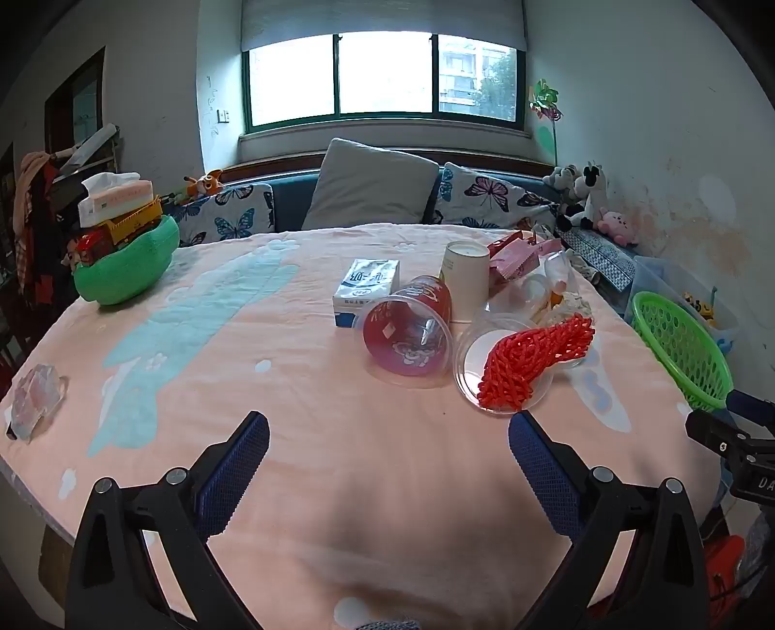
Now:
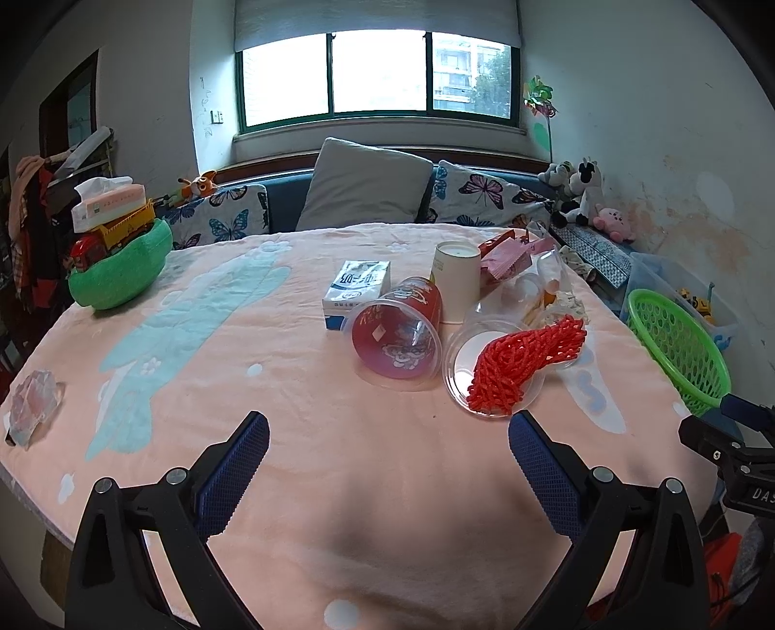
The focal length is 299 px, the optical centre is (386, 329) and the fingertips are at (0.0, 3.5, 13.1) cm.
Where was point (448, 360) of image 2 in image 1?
[458, 358]
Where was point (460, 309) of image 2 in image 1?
[469, 309]
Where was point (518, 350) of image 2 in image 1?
[528, 347]
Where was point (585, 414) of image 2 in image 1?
[592, 412]
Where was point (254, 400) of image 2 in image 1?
[260, 397]
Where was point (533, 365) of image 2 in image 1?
[543, 362]
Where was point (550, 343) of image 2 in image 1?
[559, 340]
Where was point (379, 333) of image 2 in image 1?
[390, 330]
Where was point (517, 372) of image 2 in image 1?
[527, 368]
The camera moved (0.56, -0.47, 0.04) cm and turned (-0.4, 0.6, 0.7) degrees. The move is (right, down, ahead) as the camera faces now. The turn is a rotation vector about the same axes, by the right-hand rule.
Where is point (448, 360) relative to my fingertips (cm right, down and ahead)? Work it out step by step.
Same point in image 1: (458, 358)
Lens distortion: small
Without the rotation = (458, 358) rotated by (0.4, -0.6, -0.7) degrees = (455, 355)
Disparity in x = 455 - 448 = 7 px, too small to triangulate
Depth ≈ 28.1 cm
Right of the camera ≈ 6.0 cm
Down from the camera ≈ 3.0 cm
From the fingertips = (right, down, depth) - fingertips = (6.0, 3.0, 28.1) - (0.0, 3.5, 13.1) = (6.0, -0.5, 15.0) cm
Would the fingertips close on that exact spot? no
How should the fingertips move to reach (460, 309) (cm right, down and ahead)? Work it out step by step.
Same point in image 1: (469, 309)
Lens distortion: small
Without the rotation = (469, 309) rotated by (0.4, -0.6, -0.7) degrees = (465, 306)
Disparity in x = 465 - 460 = 5 px, too small to triangulate
Depth ≈ 34.7 cm
Right of the camera ≈ 8.8 cm
Down from the camera ≈ -2.3 cm
From the fingertips = (right, down, depth) - fingertips = (8.8, -2.3, 34.7) - (0.0, 3.5, 13.1) = (8.8, -5.8, 21.6) cm
Would the fingertips close on that exact spot? no
